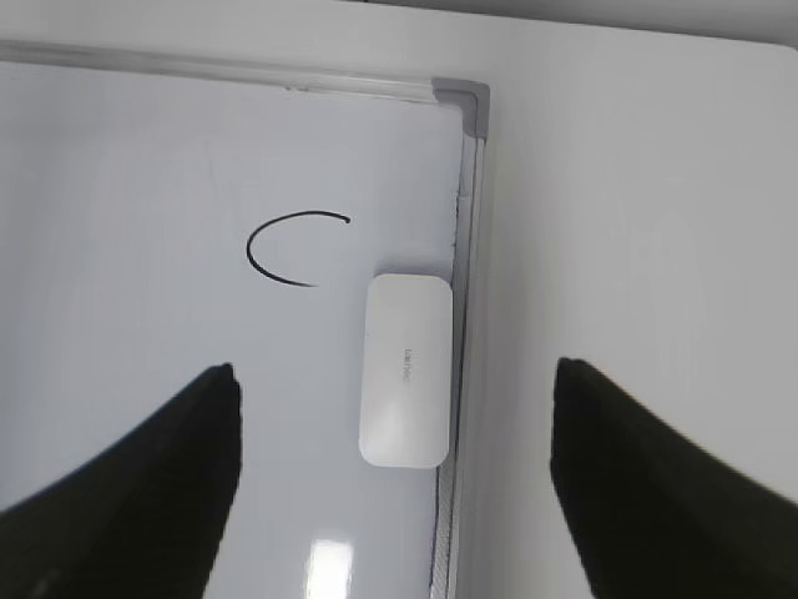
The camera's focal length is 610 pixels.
In real life, the white rounded-rectangular plastic eraser is about fourteen centimetres long.
The white rounded-rectangular plastic eraser has a width of six centimetres.
Straight-line distance, the white rounded-rectangular plastic eraser at 405,399 to the short black curved stroke at 308,212: sixteen centimetres.
The short black curved stroke sits forty-seven centimetres from the camera.
